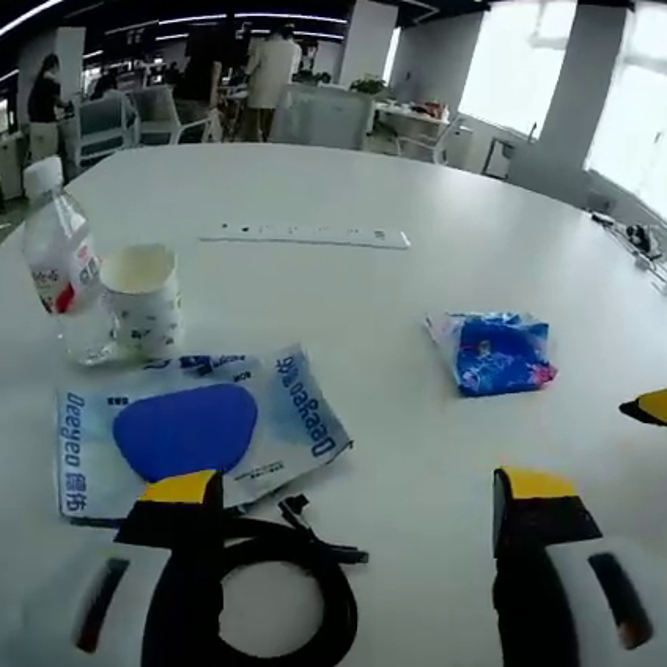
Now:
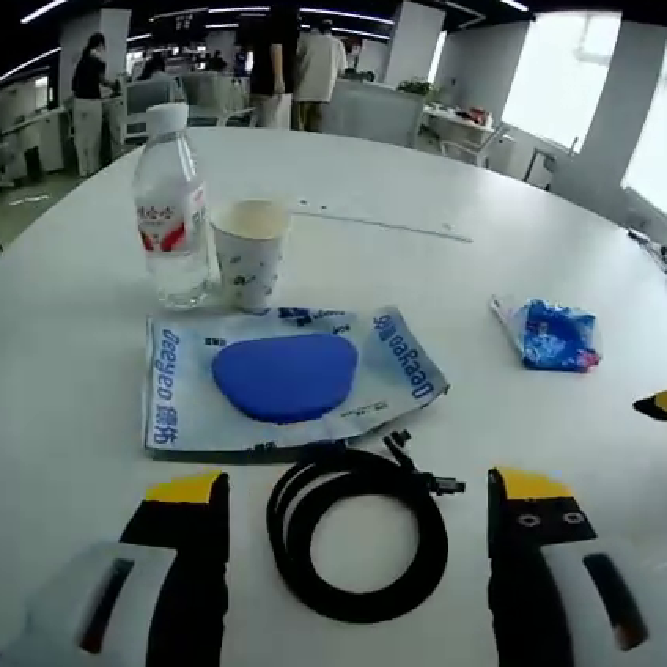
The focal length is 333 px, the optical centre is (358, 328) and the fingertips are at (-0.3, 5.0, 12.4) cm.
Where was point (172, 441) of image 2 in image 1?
[82, 507]
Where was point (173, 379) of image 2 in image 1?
[80, 445]
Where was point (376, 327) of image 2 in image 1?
[280, 372]
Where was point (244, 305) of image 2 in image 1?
[149, 356]
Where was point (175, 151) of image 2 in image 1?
[54, 211]
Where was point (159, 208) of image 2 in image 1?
[46, 272]
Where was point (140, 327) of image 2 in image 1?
[49, 392]
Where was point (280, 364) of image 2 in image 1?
[178, 423]
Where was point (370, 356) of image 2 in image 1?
[270, 407]
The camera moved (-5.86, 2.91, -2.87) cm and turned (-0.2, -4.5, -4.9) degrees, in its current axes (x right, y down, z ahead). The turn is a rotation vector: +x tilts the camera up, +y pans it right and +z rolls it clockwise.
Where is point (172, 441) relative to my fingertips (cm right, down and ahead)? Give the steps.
In image 1: (82, 507)
Lens distortion: too large to triangulate
Depth ≈ 17.8 cm
Right of the camera ≈ -11.8 cm
Down from the camera ≈ 7.1 cm
From the fingertips = (right, down, depth) - fingertips = (-11.8, 7.1, 17.8) - (-0.3, 5.0, 12.4) = (-11.5, 2.1, 5.4) cm
Between the fingers? no
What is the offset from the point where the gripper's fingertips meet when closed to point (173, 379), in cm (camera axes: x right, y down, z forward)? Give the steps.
In image 1: (80, 445)
Lens distortion: too large to triangulate
Depth ≈ 20.6 cm
Right of the camera ≈ -12.9 cm
Down from the camera ≈ 3.6 cm
From the fingertips = (right, down, depth) - fingertips = (-12.9, 3.6, 20.6) - (-0.3, 5.0, 12.4) = (-12.6, -1.4, 8.2) cm
Between the fingers? no
